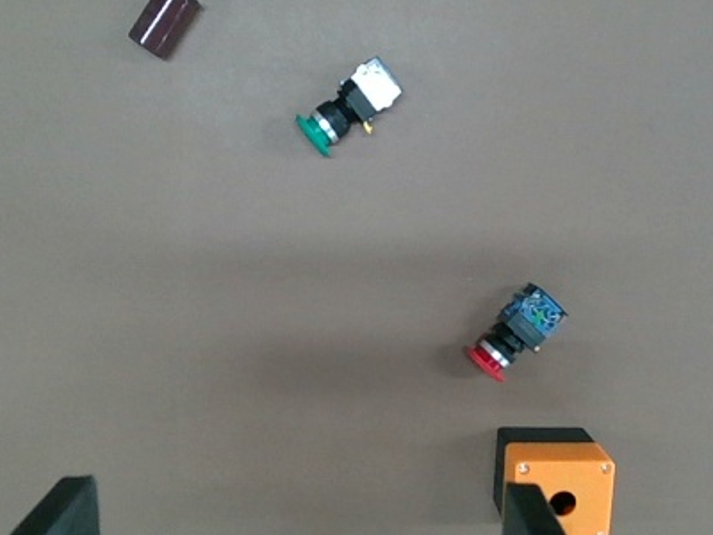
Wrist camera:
Between the box located at column 562, row 489 and pixel column 601, row 432, what's the distance? A rough figure will do. Reply in plain English.
Straight-line distance, the box located at column 562, row 489 to pixel column 601, row 432: 3 inches.

What depth would a depth sensor at the camera report for the box located at column 562, row 489? A rough figure will do. Answer in a sentence.
Looking through the camera, the box located at column 562, row 489 is about 21 inches away.

Depth estimate for pixel column 444, row 405, please. A rough figure will do. Answer in a sentence.
The depth at pixel column 444, row 405 is 23 inches.

Q: distance between pixel column 271, row 309 and pixel column 537, row 163? A rough figure will do. Answer in a sentence.
The real-world distance between pixel column 271, row 309 and pixel column 537, row 163 is approximately 10 inches.

Report the depth value at pixel column 537, row 163. A rough figure will do. Answer in a sentence.
Pixel column 537, row 163 appears at a camera distance of 22 inches.

Next, the distance between pixel column 280, row 411 and pixel column 207, row 220. A rough figure will do. Reply in plain English.
Straight-line distance, pixel column 280, row 411 to pixel column 207, row 220: 7 inches.

